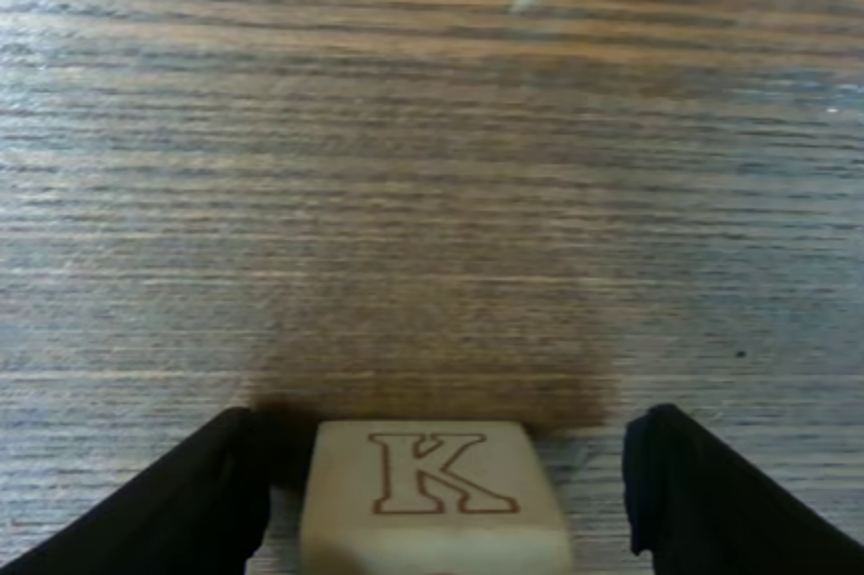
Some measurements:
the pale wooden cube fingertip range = 0.018 m
